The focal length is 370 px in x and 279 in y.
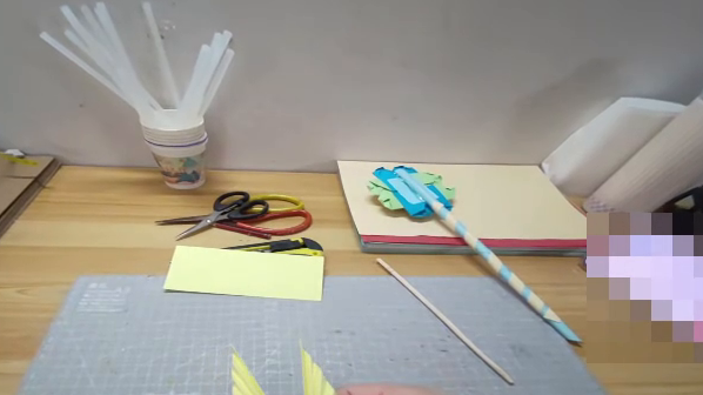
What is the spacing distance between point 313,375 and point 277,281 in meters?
0.15

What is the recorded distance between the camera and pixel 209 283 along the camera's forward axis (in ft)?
1.04

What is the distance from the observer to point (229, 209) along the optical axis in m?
0.43

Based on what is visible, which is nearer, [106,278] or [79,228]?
[106,278]

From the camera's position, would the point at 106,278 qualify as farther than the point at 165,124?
No

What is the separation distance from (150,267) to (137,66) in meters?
0.28

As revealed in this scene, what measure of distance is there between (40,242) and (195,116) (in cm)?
23.9

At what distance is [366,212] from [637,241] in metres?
0.27

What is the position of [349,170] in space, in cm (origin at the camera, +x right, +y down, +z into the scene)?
(-0.5, -4.5, 54.1)

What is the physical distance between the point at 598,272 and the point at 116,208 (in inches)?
21.30

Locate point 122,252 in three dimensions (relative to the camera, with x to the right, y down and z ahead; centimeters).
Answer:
(-23.3, 6.9, 34.4)

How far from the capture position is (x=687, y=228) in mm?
581

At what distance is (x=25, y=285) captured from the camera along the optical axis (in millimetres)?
285

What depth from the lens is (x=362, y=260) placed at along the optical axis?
1.295 feet

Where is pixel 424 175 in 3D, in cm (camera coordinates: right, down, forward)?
(8.6, -3.1, 50.9)

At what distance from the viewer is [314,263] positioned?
35.9 centimetres

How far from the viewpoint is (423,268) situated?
0.40 m

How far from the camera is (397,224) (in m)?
0.44

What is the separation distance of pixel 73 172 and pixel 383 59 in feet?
1.38

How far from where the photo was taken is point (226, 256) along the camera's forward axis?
1.124 feet
